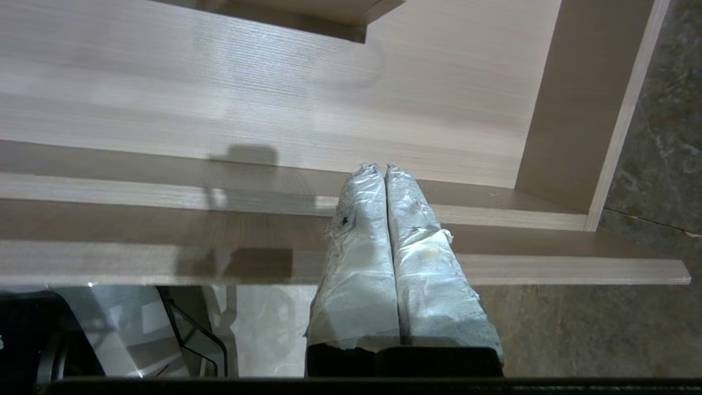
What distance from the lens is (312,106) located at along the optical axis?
395 millimetres

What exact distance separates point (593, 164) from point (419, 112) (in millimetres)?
206

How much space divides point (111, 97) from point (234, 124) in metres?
0.115

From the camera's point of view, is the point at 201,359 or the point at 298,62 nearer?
the point at 298,62

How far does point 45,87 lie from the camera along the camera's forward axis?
32.8 cm

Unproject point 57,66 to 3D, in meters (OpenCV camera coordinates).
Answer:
(-0.269, -0.124, 0.326)

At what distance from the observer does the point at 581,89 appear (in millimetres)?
417

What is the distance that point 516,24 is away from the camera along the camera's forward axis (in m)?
0.428

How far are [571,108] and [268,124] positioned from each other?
0.359 meters

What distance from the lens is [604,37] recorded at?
1.294ft

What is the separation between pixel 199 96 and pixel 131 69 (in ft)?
0.207

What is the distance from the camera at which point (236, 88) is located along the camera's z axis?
370 mm

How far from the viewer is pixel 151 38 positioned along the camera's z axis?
0.338 meters

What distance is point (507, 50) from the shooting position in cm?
43.6

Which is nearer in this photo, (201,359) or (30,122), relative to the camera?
(30,122)

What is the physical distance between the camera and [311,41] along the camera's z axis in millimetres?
375

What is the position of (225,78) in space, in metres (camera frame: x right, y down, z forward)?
(-0.129, -0.126, 0.365)

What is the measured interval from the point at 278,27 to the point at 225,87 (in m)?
0.082

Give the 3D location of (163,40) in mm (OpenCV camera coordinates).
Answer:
(-180, -154, 341)

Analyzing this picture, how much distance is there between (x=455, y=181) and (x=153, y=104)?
35.9 cm
